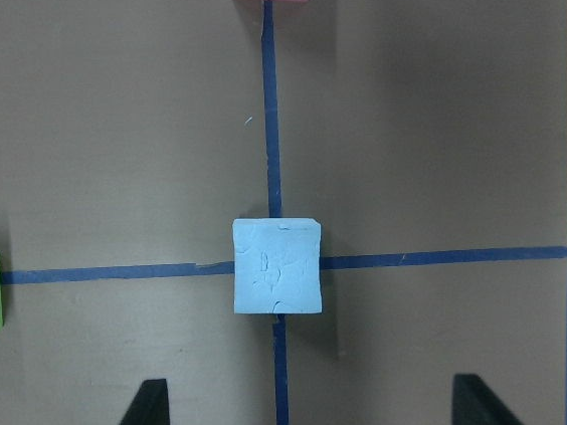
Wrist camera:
1. Say the depth of point column 380, row 118. (in cm) Reply in plain English.
The depth is 36.3 cm.
2. Between point column 380, row 118 and point column 59, row 190, how far is it (cm)? Reply in plain English.
Around 25.2 cm.
3. distance camera point column 402, row 242
(in cm) Reply in plain English.
I'd estimate 37.1 cm.
